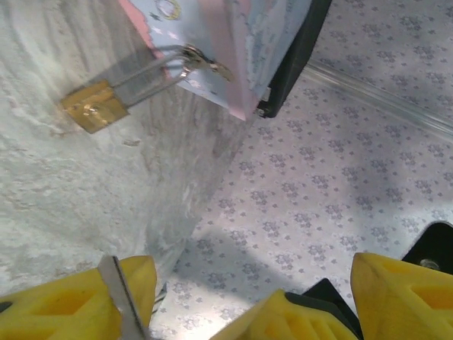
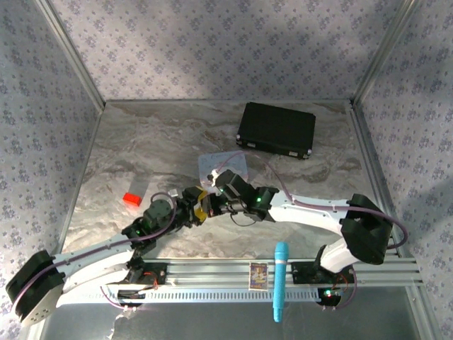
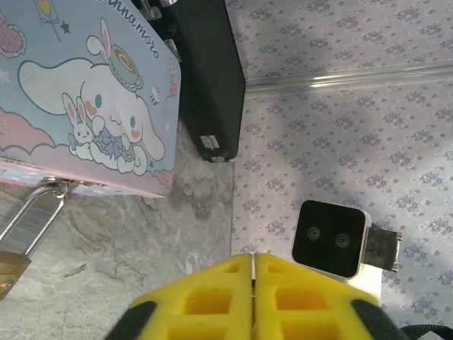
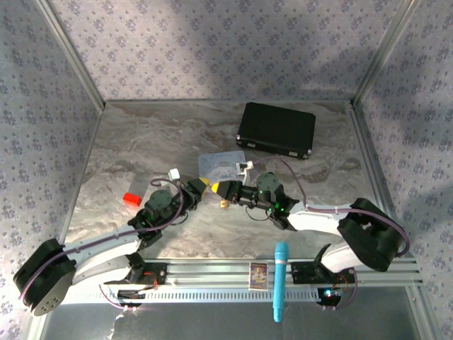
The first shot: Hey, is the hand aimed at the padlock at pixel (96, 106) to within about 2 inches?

No.

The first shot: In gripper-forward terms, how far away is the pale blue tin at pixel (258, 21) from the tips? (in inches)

Around 4.1 inches.

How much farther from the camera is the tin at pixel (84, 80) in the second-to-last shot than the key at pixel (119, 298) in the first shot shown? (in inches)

3.6 inches.

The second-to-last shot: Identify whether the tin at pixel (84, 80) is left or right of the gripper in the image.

Left.

